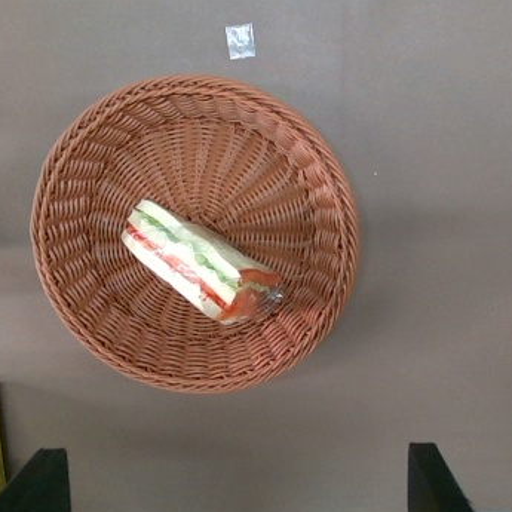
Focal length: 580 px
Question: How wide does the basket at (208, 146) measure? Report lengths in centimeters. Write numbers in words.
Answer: Twenty-nine centimetres.

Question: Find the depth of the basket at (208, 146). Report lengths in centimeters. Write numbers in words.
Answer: Fifty-four centimetres.

